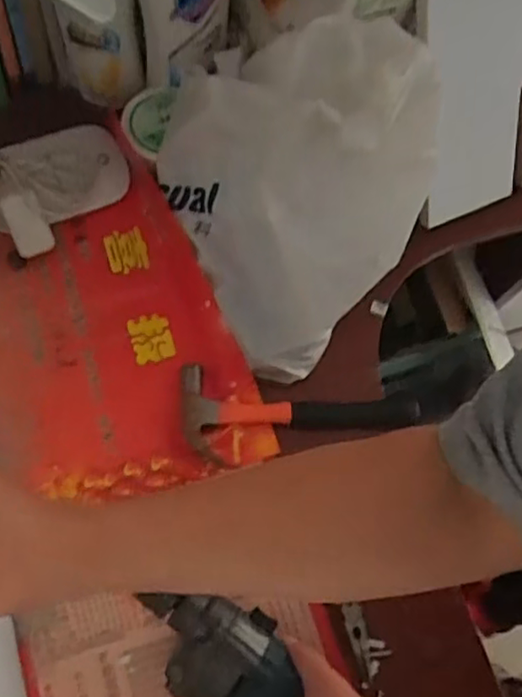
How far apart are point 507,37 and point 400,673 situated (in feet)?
2.027

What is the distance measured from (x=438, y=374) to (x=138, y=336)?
0.757 m

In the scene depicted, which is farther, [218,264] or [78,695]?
[218,264]

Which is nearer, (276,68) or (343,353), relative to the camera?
(276,68)

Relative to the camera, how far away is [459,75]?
636 millimetres

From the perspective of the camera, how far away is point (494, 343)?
3.981ft

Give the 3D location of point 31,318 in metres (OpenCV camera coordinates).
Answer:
(-0.236, -0.031, 0.656)

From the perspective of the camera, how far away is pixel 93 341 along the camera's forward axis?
66.2 centimetres

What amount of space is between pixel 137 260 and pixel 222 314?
125 millimetres

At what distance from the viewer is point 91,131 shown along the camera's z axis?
728mm

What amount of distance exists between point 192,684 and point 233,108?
1.577 feet

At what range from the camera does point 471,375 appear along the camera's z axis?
1287 millimetres

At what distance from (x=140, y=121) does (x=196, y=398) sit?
1.030ft

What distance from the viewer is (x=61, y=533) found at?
1.037 feet

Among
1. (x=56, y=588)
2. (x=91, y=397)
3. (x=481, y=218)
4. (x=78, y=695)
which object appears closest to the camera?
(x=56, y=588)

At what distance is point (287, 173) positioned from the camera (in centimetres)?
59.4

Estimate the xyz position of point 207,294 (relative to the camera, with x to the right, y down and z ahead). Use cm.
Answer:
(-5.5, -5.5, 66.9)

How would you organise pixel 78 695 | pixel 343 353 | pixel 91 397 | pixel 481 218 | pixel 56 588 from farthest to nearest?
1. pixel 343 353
2. pixel 481 218
3. pixel 91 397
4. pixel 78 695
5. pixel 56 588

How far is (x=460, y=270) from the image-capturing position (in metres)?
1.065

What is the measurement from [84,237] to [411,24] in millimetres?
390

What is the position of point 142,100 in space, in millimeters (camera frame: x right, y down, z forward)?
(-124, -259, 679)

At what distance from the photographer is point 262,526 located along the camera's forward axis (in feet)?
1.179

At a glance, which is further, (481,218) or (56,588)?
(481,218)
